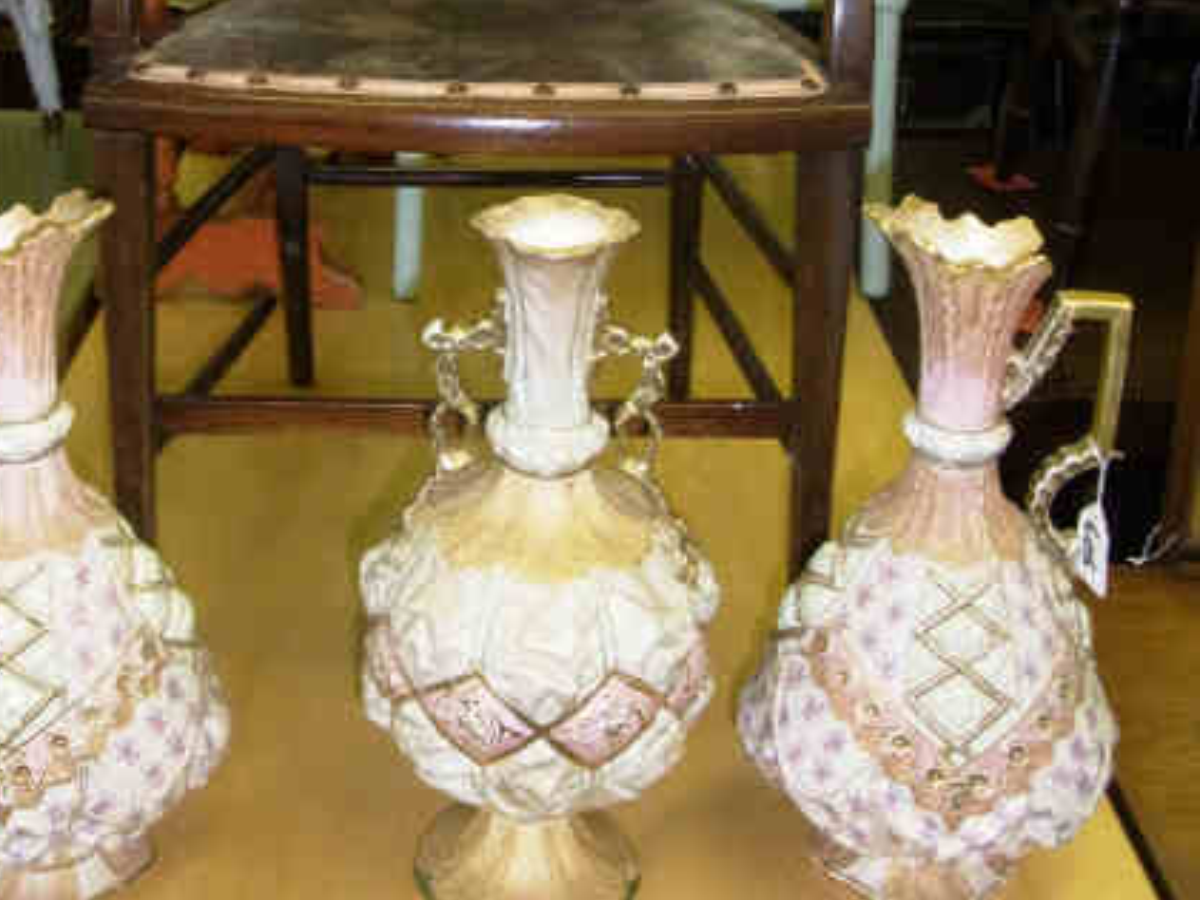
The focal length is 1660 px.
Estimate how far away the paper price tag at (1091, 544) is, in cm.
85.2
